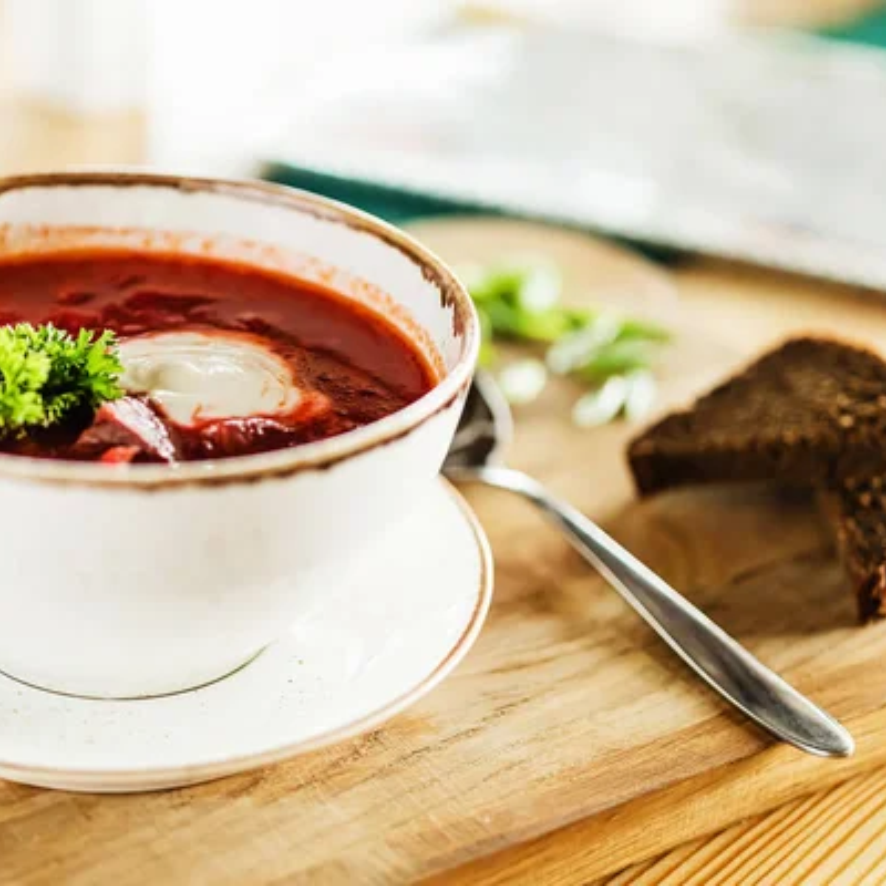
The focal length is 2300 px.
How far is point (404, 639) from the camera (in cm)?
49.3
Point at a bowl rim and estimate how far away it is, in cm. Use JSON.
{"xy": [140, 475], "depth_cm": 41.8}
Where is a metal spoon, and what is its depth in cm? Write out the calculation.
Position in the image: (647, 590)
Endpoints: (461, 421), (847, 754)
Apparent span = sqrt((847 - 461)**2 + (754 - 421)**2) = 510 px
Real span ~ 11.7 cm
Depth = focal length * real span / apparent span = 2300 * 11.7 / 510 = 52.8 cm
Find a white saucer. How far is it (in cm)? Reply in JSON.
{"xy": [100, 736], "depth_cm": 45.9}
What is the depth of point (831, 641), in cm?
54.5
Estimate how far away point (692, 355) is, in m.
0.697
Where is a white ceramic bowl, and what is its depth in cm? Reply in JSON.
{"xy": [109, 526], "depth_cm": 42.4}
